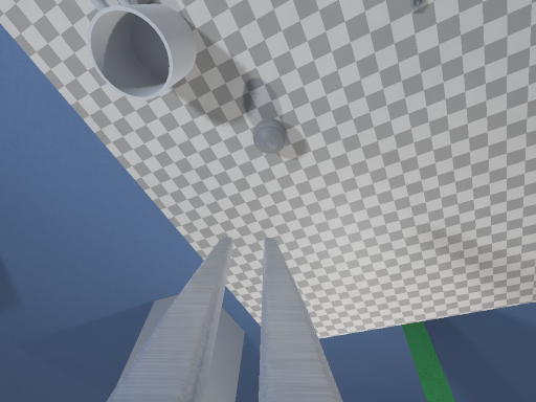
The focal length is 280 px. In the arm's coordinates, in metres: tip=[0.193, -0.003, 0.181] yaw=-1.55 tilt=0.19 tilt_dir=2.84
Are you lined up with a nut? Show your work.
Nut: at (417, 6)
Where the gripper would land: (272, 104)
Offset right in the picture ~ 0.137 m
Offset up in the picture ~ 0.100 m
Picture right, in the arm's axes = (cos(yaw), sin(yaw)) = (cos(-1.55), sin(-1.55)) = (0.021, -1.000)
Picture up, in the arm's axes = (-sin(yaw), cos(yaw)) = (1.000, 0.021)
Move = offset right * picture right + offset up * picture up = 0.137 * (0.021, -1.000) + 0.100 * (1.000, 0.021) = (0.103, -0.135) m
Target = tip + move = (0.193, -0.003) + (0.103, -0.135) = (0.296, -0.138) m
Length of the move = sqrt(0.103**2 + (-0.135)**2) = 0.170 m
Lined up (within 0.02 m)? 0.170 >= 0.02, so no
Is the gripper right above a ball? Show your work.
Ball: at (270, 136)
Where the gripper would land: (272, 104)
Offset right in the picture ~ 0.001 m
Offset up in the picture ~ -0.024 m
Picture right, in the arm's axes = (cos(yaw), sin(yaw)) = (cos(-1.55), sin(-1.55)) = (0.021, -1.000)
Picture up, in the arm's axes = (-sin(yaw), cos(yaw)) = (1.000, 0.021)
Move = offset right * picture right + offset up * picture up = 0.001 * (0.021, -1.000) + (-0.024) * (1.000, 0.021) = (-0.024, -0.002) m
Target = tip + move = (0.193, -0.003) + (-0.024, -0.002) = (0.169, -0.005) m
Length of the move = sqrt((-0.024)**2 + (-0.002)**2) = 0.024 m
Lined up (within 0.02 m)? 0.024 >= 0.02, so no
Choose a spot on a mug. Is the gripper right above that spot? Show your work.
Mug: at (140, 47)
Where the gripper would land: (272, 104)
Offset right in the picture ~ -0.148 m
Offset up in the picture ~ 0.059 m
Picture right, in the arm's axes = (cos(yaw), sin(yaw)) = (cos(-1.55), sin(-1.55)) = (0.021, -1.000)
Picture up, in the arm's axes = (-sin(yaw), cos(yaw)) = (1.000, 0.021)
Move = offset right * picture right + offset up * picture up = -0.148 * (0.021, -1.000) + 0.059 * (1.000, 0.021) = (0.056, 0.149) m
Target = tip + move = (0.193, -0.003) + (0.056, 0.149) = (0.249, 0.146) m
Length of the move = sqrt(0.056**2 + 0.149**2) = 0.159 m
Lined up (within 0.02 m)? 0.159 >= 0.02, so no
